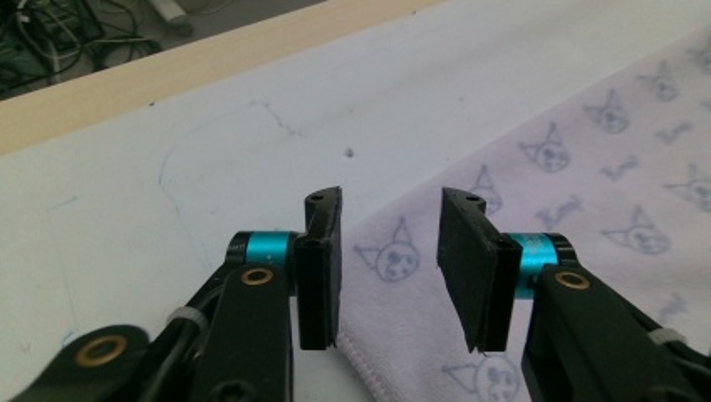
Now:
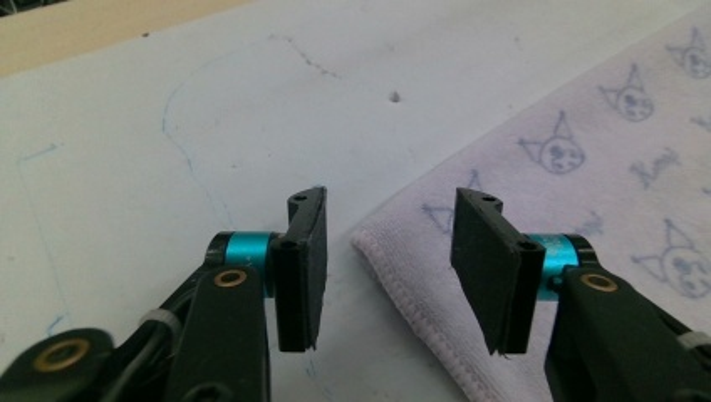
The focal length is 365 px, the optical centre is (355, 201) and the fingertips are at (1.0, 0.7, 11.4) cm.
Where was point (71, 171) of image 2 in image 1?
[87, 218]
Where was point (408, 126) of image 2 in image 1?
[358, 177]
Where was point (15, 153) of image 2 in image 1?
[46, 203]
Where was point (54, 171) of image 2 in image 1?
[74, 218]
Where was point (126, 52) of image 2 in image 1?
[135, 119]
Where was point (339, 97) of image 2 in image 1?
[303, 154]
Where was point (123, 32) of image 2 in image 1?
[135, 101]
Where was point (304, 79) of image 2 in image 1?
[275, 139]
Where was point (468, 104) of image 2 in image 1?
[412, 158]
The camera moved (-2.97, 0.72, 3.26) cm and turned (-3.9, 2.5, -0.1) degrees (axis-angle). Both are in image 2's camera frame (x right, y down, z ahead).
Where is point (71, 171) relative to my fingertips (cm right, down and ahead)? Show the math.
In image 1: (87, 218)
Lens distortion: small
With the camera's turn undone = (87, 218) rotated by (3.9, -2.5, 0.1) degrees = (62, 193)
Shift in y = 193 - 171 = 22 px
Pixels from centre = 193 - 201 = -8 px
Depth = (focal length × move down - pixels from centre × move ahead) / shift = (365 × 0.72 - (-8) × 3.26) / 22 = (262.8 - (-26.08)) / 22 = 288.88 / 22 = 13.1 cm
Right of the camera = (x - centre x) × depth / focal length = (71 - 355) × 13.1 / 365 = -10.2 cm
Down from the camera = (y - centre y) × depth / focal length = (171 - 201) × 13.1 / 365 = -1.1 cm
Offset = (right, down, depth) - fingertips = (-10.2, -1.1, 13.1) - (1.0, 0.7, 11.4) = (-11.2, -1.8, 1.7) cm
Would the fingertips close on that exact spot? no
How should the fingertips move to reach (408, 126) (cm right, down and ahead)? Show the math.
In image 1: (358, 177)
Lens distortion: small
With the camera's turn undone = (358, 177) rotated by (3.9, -2.5, 0.1) degrees = (342, 152)
Shift in x = 342 - 408 = -66 px
Pixels from centre = 342 - 355 = -13 px
Depth = (focal length × move right - pixels from centre × move ahead) / shift = (365 × (-2.97) - (-13) × 3.26) / (-66) = (-1084.05 - (-42.38)) / (-66) = -1041.67 / (-66) = 15.8 cm
Right of the camera = (x - centre x) × depth / focal length = (408 - 355) × 15.8 / 365 = 2.3 cm
Down from the camera = (y - centre y) × depth / focal length = (126 - 201) × 15.8 / 365 = -3.2 cm
Offset = (right, down, depth) - fingertips = (2.3, -3.2, 15.8) - (1.0, 0.7, 11.4) = (1.3, -3.9, 4.4) cm
Would the fingertips close on that exact spot? no
